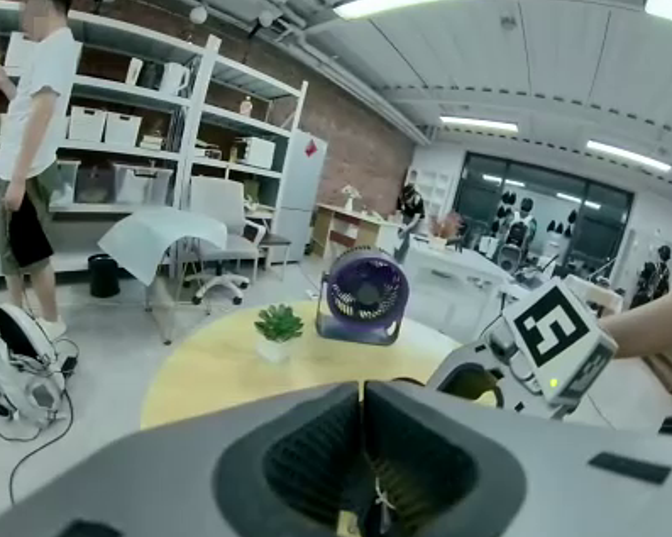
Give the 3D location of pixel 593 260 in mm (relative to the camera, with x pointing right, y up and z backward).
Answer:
(4416, 100, -3174)

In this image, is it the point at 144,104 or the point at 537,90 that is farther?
the point at 537,90

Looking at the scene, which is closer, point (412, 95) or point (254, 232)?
point (254, 232)

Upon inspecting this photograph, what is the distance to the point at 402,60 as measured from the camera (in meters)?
2.633

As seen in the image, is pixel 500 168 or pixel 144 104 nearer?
pixel 144 104

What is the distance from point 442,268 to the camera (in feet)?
4.608

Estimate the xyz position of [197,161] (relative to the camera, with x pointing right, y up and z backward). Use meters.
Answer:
(-1.126, 0.842, -1.840)

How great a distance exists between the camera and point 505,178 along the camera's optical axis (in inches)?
156.49

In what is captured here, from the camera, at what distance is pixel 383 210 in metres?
5.066

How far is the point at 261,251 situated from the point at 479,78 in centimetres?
337.3

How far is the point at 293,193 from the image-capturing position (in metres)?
2.667

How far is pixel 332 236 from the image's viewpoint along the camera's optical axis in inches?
138.87

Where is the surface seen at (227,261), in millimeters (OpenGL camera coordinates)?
(-1070, 62, -2442)

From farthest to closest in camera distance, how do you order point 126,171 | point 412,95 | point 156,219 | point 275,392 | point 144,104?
point 412,95, point 144,104, point 126,171, point 156,219, point 275,392

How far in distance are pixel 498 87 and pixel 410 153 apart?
2.724m

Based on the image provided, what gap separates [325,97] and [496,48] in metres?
2.210

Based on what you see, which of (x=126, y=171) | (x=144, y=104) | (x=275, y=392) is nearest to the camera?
(x=275, y=392)

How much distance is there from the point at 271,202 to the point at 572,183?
191.68 inches

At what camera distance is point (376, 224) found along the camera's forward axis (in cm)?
301.5

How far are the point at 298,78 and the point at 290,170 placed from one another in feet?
4.446

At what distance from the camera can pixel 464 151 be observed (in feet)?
13.985

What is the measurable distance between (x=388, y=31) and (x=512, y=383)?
3.312 m

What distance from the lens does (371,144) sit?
4122 millimetres
